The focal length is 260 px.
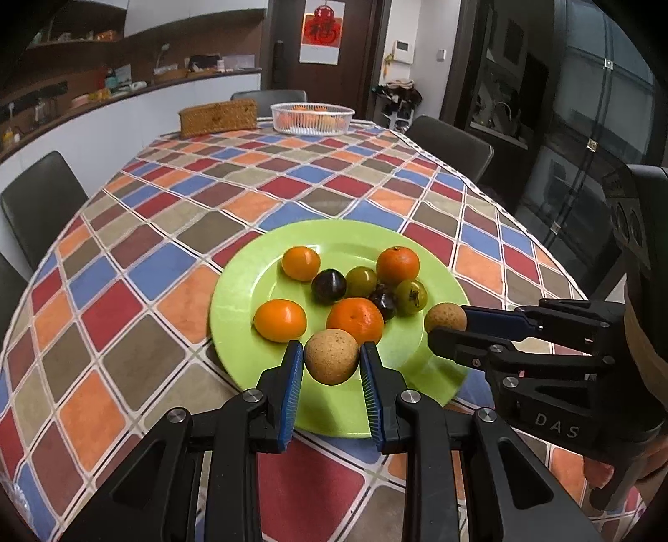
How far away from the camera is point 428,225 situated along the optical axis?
1.121 ft

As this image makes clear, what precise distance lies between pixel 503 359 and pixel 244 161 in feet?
1.74

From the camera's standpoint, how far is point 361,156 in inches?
21.08

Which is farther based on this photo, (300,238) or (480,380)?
(300,238)

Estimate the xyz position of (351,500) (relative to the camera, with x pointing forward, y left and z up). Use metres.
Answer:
(0.114, -0.012, -0.131)

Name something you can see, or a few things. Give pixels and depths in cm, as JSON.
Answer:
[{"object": "checked tablecloth", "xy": [167, 259], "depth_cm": 24.1}, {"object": "white basket", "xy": [312, 119], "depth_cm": 61.3}, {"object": "green plate", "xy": [418, 367], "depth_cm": 17.4}]

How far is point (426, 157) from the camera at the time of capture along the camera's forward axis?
625 millimetres

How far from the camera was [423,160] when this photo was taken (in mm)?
596

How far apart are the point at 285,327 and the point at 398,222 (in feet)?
0.76

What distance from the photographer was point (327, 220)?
280mm

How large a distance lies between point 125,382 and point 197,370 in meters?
0.07

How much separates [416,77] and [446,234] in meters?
2.14

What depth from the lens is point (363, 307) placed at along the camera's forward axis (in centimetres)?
17.2

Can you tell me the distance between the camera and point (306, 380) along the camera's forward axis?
6.30 inches

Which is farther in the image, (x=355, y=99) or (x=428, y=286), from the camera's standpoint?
(x=355, y=99)

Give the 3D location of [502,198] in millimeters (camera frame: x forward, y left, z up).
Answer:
(1932, -1610, 797)

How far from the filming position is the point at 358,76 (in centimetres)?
173.5

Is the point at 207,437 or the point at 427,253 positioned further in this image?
the point at 427,253
